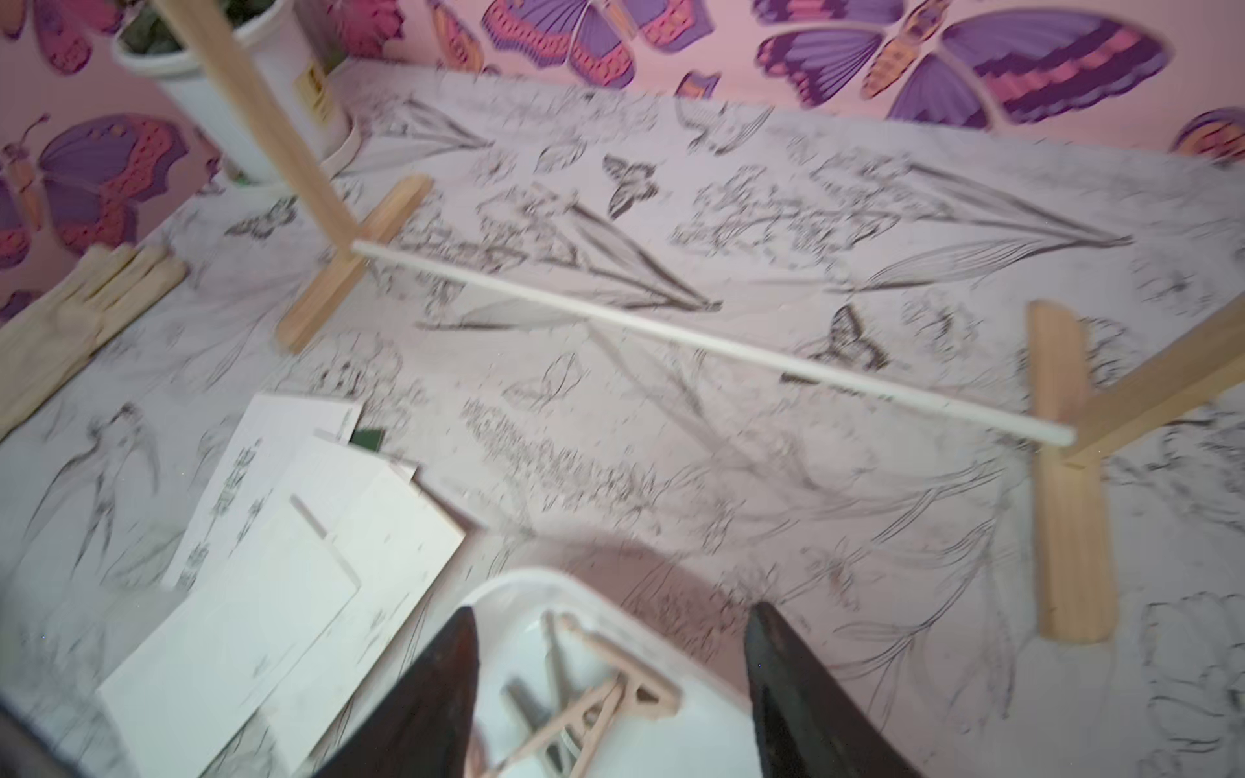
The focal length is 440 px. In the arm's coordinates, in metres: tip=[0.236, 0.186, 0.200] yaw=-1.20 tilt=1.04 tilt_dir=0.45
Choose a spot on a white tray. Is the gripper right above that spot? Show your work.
White tray: pixel (526, 579)
Spot straight below the gripper: (650, 658)
Offset right in the image ≈ -0.062 m
Offset up in the image ≈ 0.032 m
Image right, in the arm's axes = (cos(yaw), sin(yaw)) = (cos(-1.20), sin(-1.20)) = (0.362, -0.932)
Image up, in the arm's axes = (-sin(yaw), cos(yaw)) = (0.932, 0.362)
Move = offset right × image right + offset up × image up = -0.062 × (0.362, -0.932) + 0.032 × (0.932, 0.362) = (0.007, 0.069) m
Goal = tip + move = (0.236, 0.186) + (0.007, 0.069) = (0.243, 0.255) m
Distance to move = √(0.007² + 0.069²) = 0.069 m
Lined up (within 0.02 m)? 0.069 ≥ 0.02, so no
